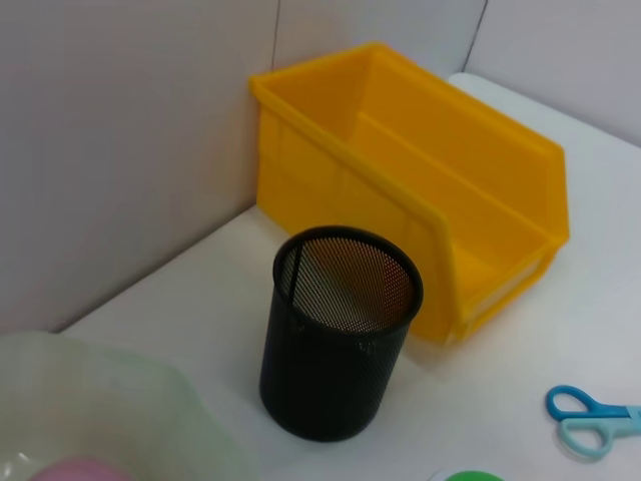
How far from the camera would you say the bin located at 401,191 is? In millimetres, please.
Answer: 375 millimeters.
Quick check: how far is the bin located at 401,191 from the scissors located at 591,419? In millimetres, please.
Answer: 200 millimeters.
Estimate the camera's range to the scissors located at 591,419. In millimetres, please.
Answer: 408 millimeters.
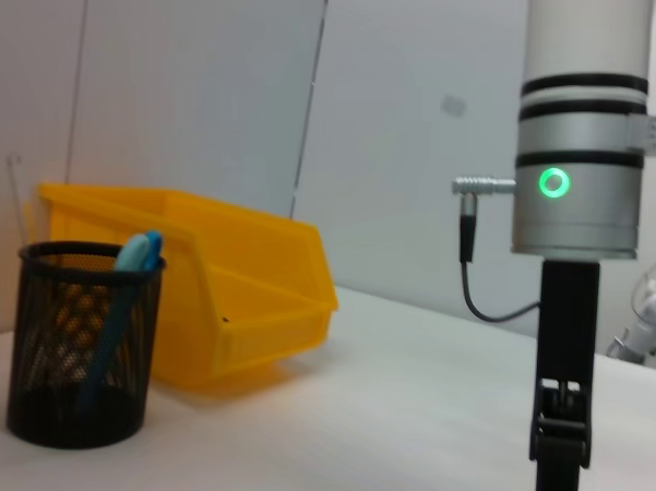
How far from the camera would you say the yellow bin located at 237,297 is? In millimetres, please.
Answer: 596 millimeters.
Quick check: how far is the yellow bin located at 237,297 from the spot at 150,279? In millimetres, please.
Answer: 217 millimeters.
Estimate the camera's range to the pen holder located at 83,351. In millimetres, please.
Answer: 373 millimeters.
